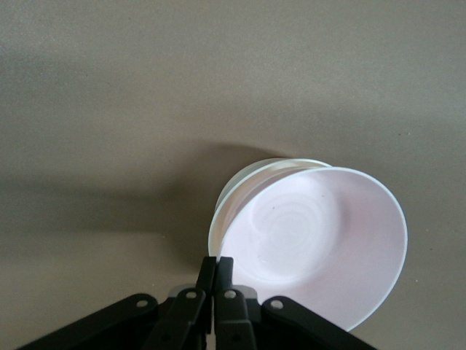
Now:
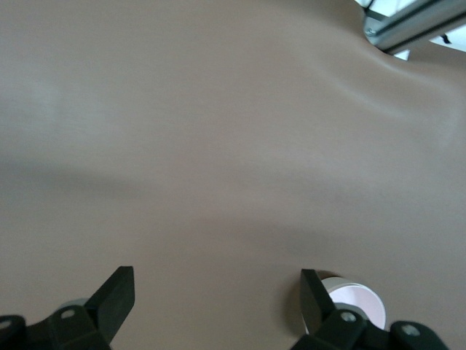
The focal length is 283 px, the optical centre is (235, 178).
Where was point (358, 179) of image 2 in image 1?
out of view
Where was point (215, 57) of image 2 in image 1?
out of view
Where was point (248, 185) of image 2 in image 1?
out of view
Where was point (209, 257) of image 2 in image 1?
out of view
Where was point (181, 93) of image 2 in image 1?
out of view
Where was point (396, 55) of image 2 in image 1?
out of view
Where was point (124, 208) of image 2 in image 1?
out of view
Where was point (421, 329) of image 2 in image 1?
on the gripper
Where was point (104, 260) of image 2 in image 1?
out of view
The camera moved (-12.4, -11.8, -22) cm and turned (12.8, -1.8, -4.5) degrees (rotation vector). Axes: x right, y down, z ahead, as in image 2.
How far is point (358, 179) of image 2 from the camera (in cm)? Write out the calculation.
In image 1: out of view, so can't triangulate
Depth ≈ 43.2 cm
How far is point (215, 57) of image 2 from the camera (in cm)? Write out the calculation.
In image 1: out of view, so can't triangulate
Depth ≈ 37.8 cm
